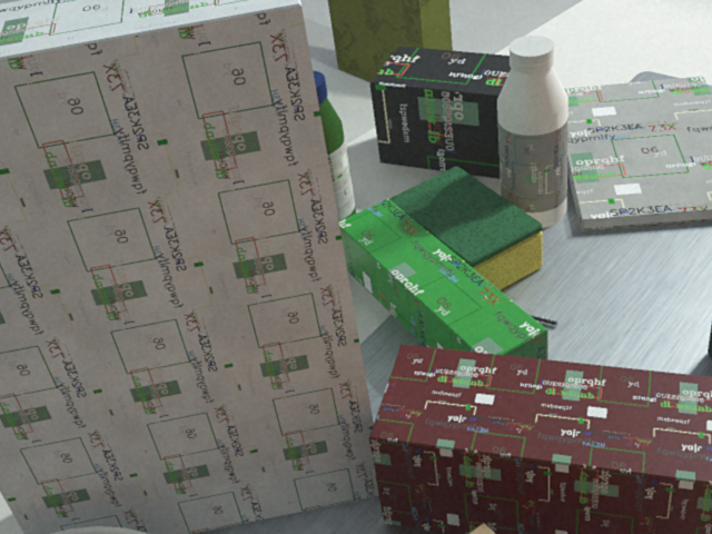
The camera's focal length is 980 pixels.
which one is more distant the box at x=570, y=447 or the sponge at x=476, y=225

The sponge

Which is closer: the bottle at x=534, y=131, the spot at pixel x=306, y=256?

The spot at pixel x=306, y=256

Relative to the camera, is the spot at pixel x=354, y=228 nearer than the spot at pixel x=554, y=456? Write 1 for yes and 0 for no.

0

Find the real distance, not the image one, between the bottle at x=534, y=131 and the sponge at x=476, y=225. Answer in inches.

3.0 inches

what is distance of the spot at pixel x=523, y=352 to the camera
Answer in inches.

22.8 inches

